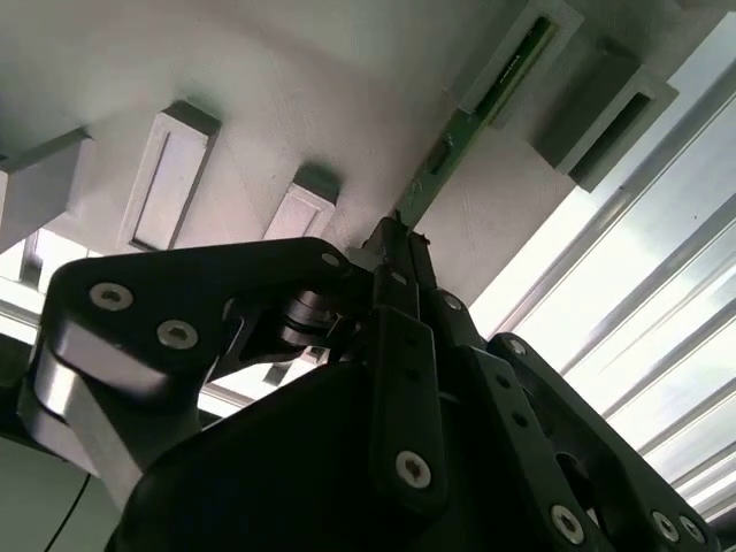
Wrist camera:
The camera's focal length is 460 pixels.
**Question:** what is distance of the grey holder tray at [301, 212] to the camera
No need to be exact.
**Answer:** 16 cm

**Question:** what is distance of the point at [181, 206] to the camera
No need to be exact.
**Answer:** 16 cm

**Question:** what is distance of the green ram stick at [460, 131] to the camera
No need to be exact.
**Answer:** 14 cm

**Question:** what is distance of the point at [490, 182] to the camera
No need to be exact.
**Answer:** 16 cm

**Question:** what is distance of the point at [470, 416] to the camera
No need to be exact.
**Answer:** 9 cm

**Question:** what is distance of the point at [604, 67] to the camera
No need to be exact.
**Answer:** 14 cm

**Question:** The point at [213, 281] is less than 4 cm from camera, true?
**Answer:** No

